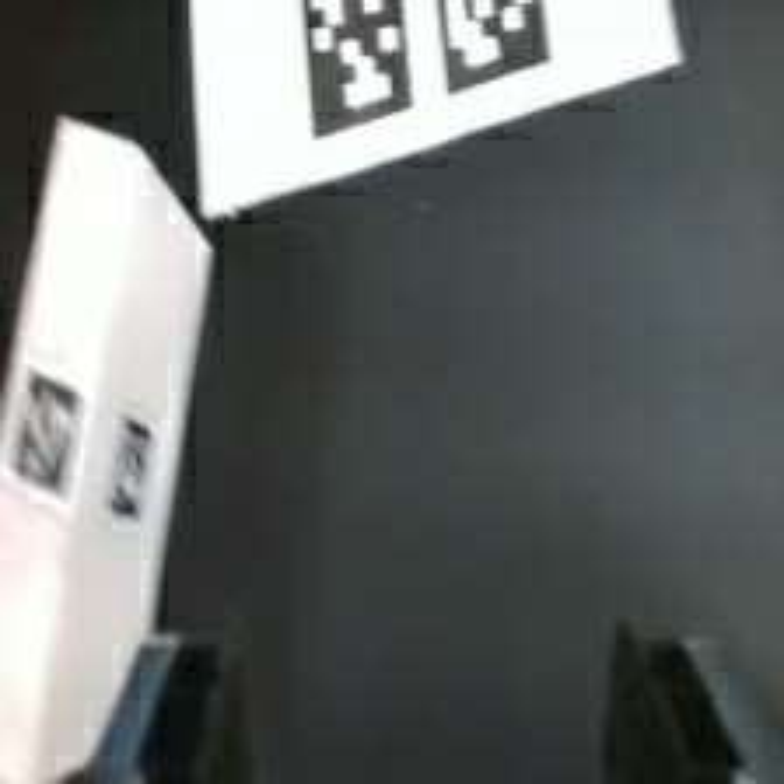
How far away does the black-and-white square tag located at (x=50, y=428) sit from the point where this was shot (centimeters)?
Around 17.8 cm.
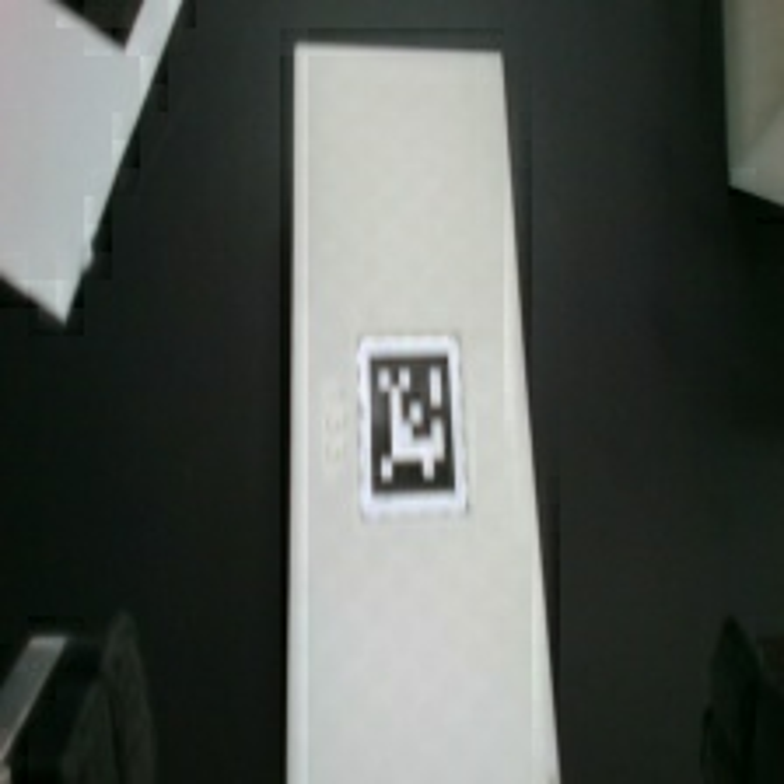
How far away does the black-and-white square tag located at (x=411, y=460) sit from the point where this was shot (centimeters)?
Around 13.0 cm.
